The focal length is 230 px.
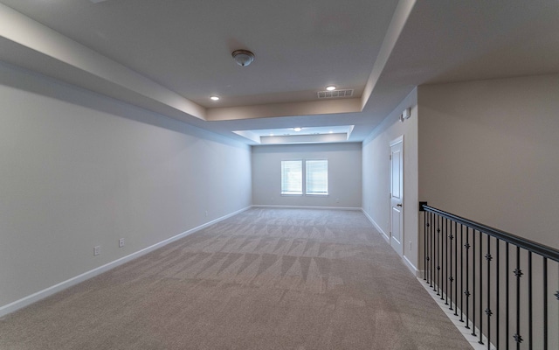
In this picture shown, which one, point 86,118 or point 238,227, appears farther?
point 238,227

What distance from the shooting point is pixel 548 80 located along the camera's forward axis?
281 centimetres

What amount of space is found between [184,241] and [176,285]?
6.30 ft

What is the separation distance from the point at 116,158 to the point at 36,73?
1329 millimetres

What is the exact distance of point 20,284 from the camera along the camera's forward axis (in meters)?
2.49

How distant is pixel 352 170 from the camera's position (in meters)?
8.63

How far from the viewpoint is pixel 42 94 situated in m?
2.69

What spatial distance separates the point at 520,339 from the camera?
152 centimetres

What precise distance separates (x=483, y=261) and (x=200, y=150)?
18.6 feet

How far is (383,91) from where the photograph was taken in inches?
129

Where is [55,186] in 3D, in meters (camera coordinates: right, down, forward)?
(-2.71, 0.14, 2.80)

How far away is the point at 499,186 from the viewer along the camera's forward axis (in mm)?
2879

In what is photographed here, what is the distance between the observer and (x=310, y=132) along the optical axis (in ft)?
26.2

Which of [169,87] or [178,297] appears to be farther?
[169,87]

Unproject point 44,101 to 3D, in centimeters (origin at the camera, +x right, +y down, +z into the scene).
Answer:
(-275, -87, 272)

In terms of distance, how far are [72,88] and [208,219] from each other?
3.97 m

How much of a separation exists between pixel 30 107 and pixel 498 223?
5678mm

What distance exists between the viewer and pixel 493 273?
9.27 feet

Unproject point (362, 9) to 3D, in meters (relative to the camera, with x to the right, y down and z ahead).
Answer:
(0.72, -1.45, 2.03)

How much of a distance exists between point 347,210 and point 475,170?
5776mm

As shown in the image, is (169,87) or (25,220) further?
(169,87)

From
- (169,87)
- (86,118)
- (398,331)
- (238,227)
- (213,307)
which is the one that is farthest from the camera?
(238,227)

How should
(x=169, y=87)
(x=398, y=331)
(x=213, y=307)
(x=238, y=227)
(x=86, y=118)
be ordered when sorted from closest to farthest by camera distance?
(x=398, y=331) < (x=213, y=307) < (x=86, y=118) < (x=169, y=87) < (x=238, y=227)
